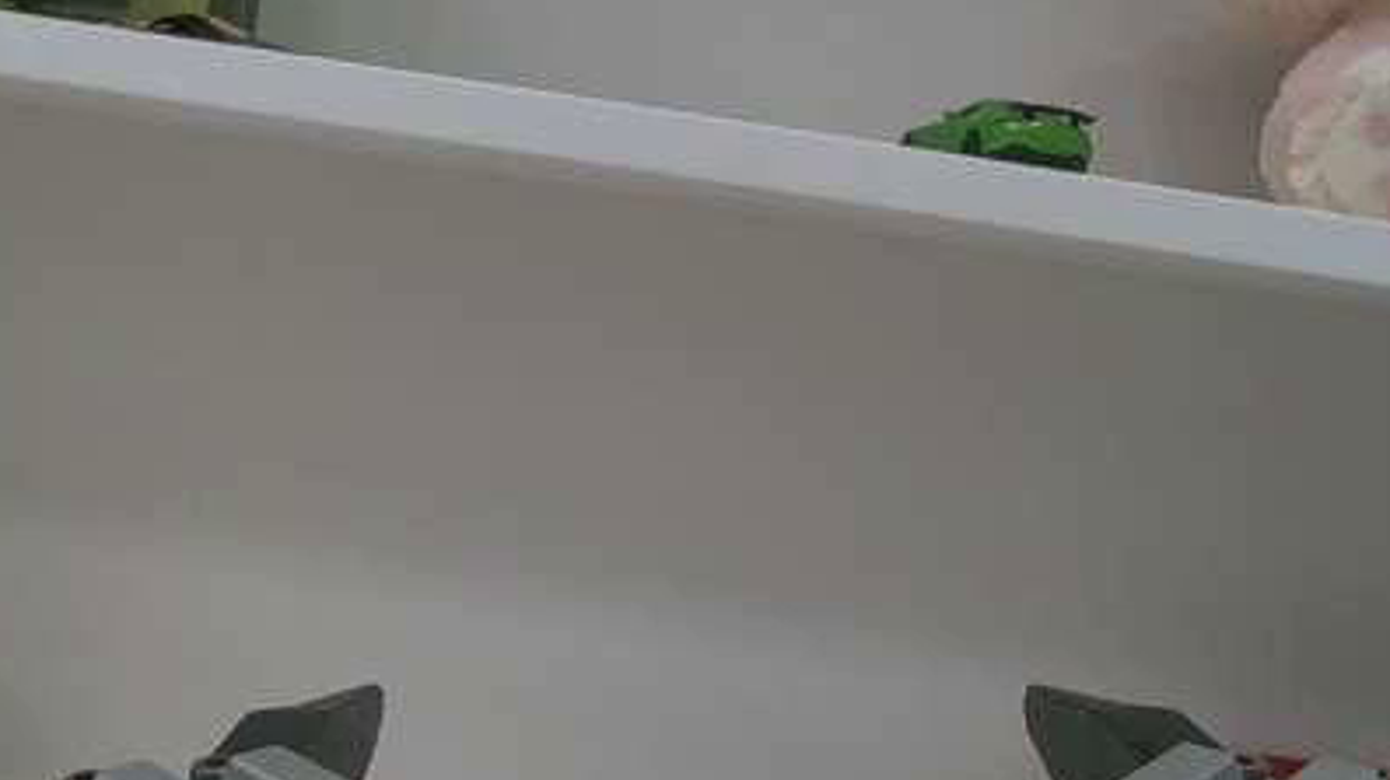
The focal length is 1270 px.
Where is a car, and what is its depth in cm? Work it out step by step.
Pixel: (999, 134)
Edge pixels: (932, 119), (1095, 143)
Span in the image = √((1095 − 932)² + (143 − 119)²) = 165 px
Actual span ≈ 5.1 cm
Depth = focal length × actual span ÷ span in the image = 1270 × 5.1 ÷ 165 = 39.3 cm
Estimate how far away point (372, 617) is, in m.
0.57
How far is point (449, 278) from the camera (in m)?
0.55
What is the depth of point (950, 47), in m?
0.54
